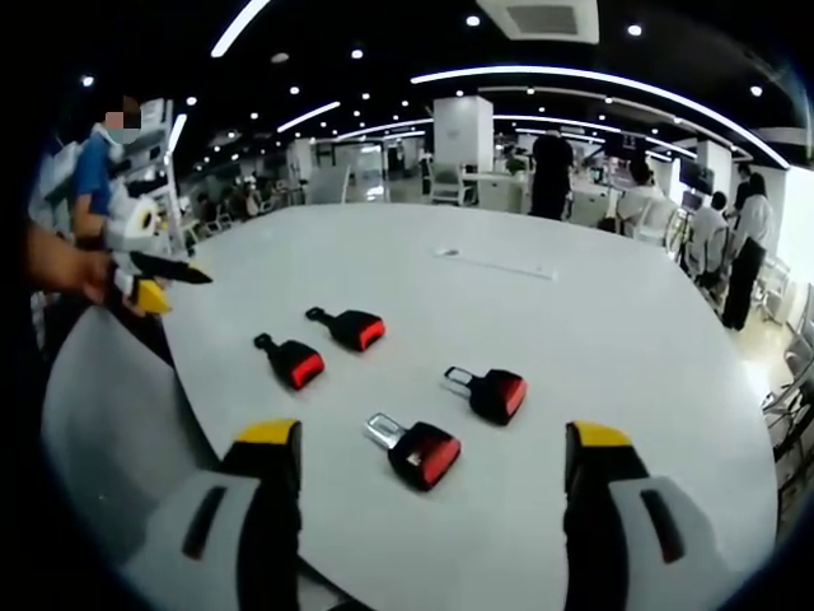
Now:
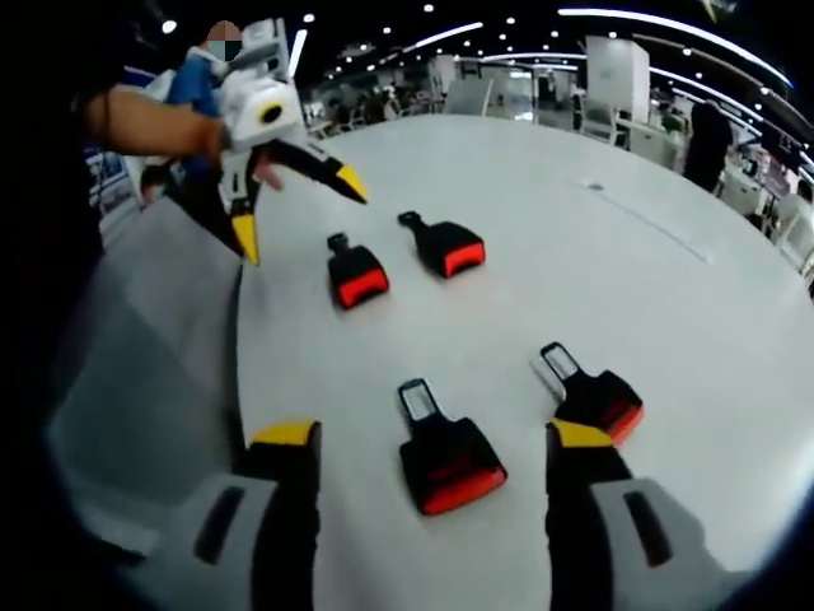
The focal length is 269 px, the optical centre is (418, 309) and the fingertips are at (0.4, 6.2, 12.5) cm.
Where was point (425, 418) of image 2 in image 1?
[392, 431]
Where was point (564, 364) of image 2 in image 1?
[462, 377]
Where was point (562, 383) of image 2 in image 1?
[466, 387]
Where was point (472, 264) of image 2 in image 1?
[377, 336]
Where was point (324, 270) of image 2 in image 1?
[266, 366]
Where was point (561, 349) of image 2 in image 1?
[457, 369]
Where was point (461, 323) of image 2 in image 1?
[385, 376]
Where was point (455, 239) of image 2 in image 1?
[361, 322]
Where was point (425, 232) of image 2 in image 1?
[333, 321]
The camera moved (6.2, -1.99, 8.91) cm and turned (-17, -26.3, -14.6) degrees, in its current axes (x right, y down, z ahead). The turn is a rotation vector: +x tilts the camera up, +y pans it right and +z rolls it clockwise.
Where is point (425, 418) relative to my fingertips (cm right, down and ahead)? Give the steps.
In image 1: (392, 431)
Lens distortion: too large to triangulate
Depth ≈ 15.6 cm
Right of the camera ≈ 0.4 cm
Down from the camera ≈ 6.7 cm
From the fingertips = (right, down, depth) - fingertips = (0.4, 6.7, 15.6) - (0.4, 6.2, 12.5) = (0.0, 0.5, 3.1) cm
Is that point where the fingertips would close? no
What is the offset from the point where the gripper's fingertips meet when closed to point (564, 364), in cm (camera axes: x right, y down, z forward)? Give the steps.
In image 1: (462, 377)
Lens distortion: too large to triangulate
Depth ≈ 16.5 cm
Right of the camera ≈ 10.1 cm
Down from the camera ≈ 3.8 cm
From the fingertips = (right, down, depth) - fingertips = (10.1, 3.8, 16.5) - (0.4, 6.2, 12.5) = (9.7, -2.4, 4.0) cm
Is that point where the fingertips would close? no
